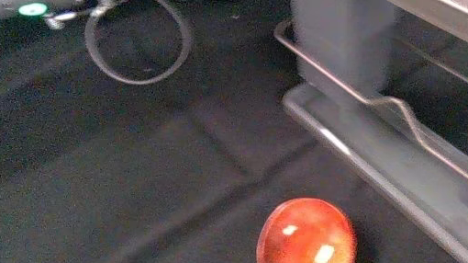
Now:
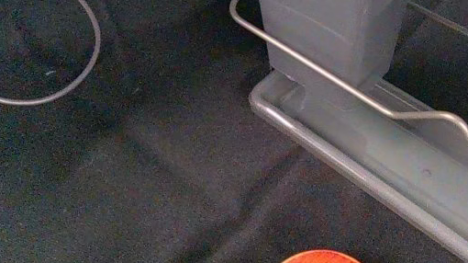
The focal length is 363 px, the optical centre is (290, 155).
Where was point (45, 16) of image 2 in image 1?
[150, 31]
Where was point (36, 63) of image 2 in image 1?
[139, 62]
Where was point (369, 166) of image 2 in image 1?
[364, 157]
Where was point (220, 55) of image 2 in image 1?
[268, 69]
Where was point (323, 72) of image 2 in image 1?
[329, 75]
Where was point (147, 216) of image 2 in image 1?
[198, 171]
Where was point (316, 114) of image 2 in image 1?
[330, 116]
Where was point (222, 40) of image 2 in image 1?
[272, 59]
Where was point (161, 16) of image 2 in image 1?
[230, 38]
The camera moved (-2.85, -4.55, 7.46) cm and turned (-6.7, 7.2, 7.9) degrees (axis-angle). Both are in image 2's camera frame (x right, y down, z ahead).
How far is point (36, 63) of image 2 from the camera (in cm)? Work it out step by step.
Same point in image 1: (139, 62)
Lens distortion: small
Corrected for the turn = (139, 62) rotated by (6.7, -7.2, -7.9) degrees = (59, 35)
Parallax in y = 35 - 63 = -28 px
Pixels from centre = 35 - 155 = -120 px
Depth = (focal length * move down - pixels from centre * move ahead) / parallax = (363 * (-4.55) - (-120) * 7.46) / (-28) = (-1651.65 - (-895.2)) / (-28) = -756.45 / (-28) = 27.0 cm
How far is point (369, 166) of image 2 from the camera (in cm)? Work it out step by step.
Same point in image 1: (364, 157)
Lens distortion: small
Corrected for the turn = (364, 157) rotated by (6.7, -7.2, -7.9) degrees = (315, 108)
Parallax in y = 108 - 166 = -58 px
Pixels from centre = 108 - 155 = -47 px
Depth = (focal length * move down - pixels from centre * move ahead) / parallax = (363 * (-4.55) - (-47) * 7.46) / (-58) = (-1651.65 - (-350.62)) / (-58) = -1301.03 / (-58) = 22.4 cm
